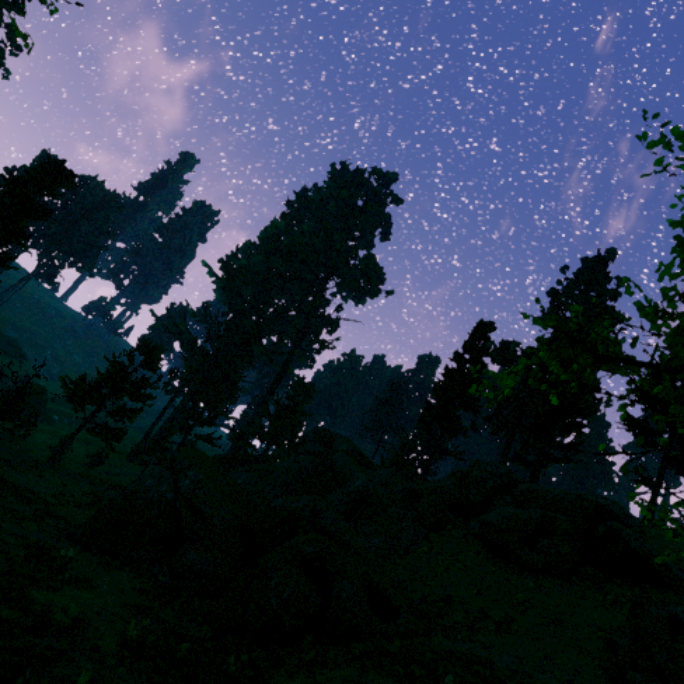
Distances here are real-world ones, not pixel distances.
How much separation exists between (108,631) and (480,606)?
42.9ft

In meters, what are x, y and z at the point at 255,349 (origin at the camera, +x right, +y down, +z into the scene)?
(-14.10, 1.32, 74.89)

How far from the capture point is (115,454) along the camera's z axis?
199 feet

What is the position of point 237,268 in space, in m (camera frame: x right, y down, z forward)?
(-17.19, -12.13, 76.44)

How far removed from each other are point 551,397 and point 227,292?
3039 inches

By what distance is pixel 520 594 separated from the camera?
1702 cm

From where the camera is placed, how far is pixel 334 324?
65081 mm

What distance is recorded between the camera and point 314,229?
75220 millimetres

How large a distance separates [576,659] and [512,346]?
46351 mm

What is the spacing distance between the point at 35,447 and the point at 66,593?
43.9 metres

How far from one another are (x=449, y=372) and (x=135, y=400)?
85.4 ft

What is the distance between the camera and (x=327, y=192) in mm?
74730

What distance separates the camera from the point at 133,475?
5222 centimetres

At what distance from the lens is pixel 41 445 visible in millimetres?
49574

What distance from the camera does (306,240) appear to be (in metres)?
66.6

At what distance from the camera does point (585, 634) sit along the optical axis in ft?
48.4

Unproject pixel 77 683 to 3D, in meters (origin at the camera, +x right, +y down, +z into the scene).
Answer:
(-4.17, 5.39, 6.98)
